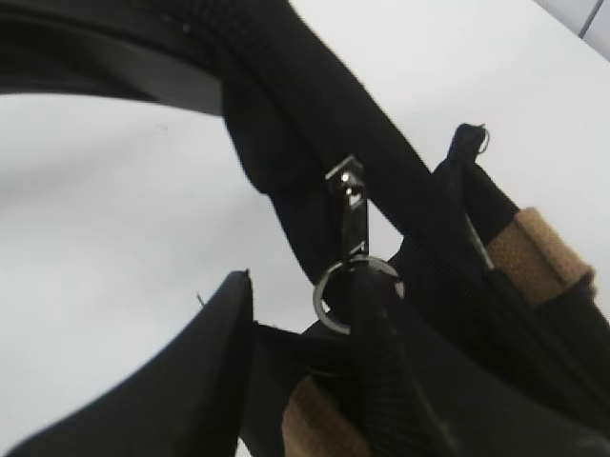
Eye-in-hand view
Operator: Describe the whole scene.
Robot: A black item that looks like fabric or a bag lies over a plain, pale surface. A shiny metal piece with a ring hangs near the middle, and two blurry dark gripper fingers reach in from the bottom. Brown patches show at the right and near the bottom.
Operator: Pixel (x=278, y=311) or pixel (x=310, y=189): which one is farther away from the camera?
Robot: pixel (x=278, y=311)
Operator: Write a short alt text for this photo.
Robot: A metal ring and pull piece hang by a black fabric item on a pale surface, with dark gripper fingers in front.
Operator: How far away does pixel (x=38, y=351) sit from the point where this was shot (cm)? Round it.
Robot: 34
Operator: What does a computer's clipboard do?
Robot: It temporarily holds text, images or files you have copied or cut so you can paste them elsewhere.
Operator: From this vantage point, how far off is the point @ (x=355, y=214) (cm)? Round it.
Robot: 11
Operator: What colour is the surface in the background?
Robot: Pale grey or white
